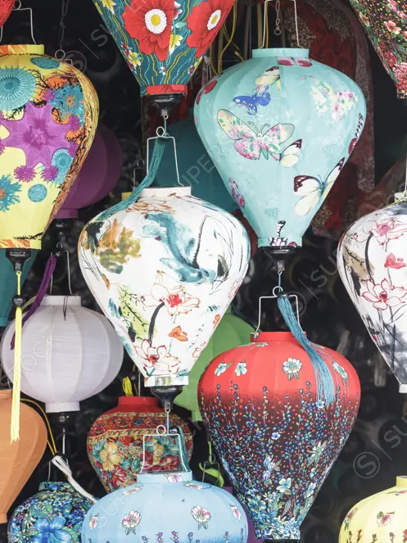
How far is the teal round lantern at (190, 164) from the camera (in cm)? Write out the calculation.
Opposite edges: (180, 120), (227, 211)
Actual span ≈ 19.4 cm
Span in pixels = √((227 - 180)² + (211 - 120)²) = 102 px
Focal length ≈ 1530 px
Depth = focal length · actual span / span in pixels = 1530 · 19.4 / 102 = 291.0 cm
